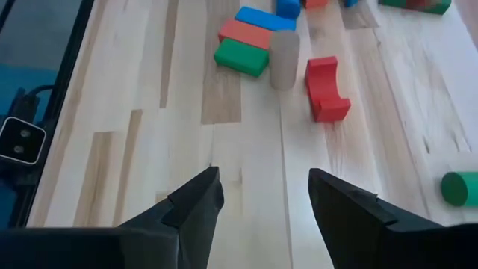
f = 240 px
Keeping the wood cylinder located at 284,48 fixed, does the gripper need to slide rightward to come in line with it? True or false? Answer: True
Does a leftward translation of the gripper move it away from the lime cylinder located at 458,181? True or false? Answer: True
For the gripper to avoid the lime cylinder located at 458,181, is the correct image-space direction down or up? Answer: Up
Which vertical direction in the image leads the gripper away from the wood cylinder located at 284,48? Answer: Down
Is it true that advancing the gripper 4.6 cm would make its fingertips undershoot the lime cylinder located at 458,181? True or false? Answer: True
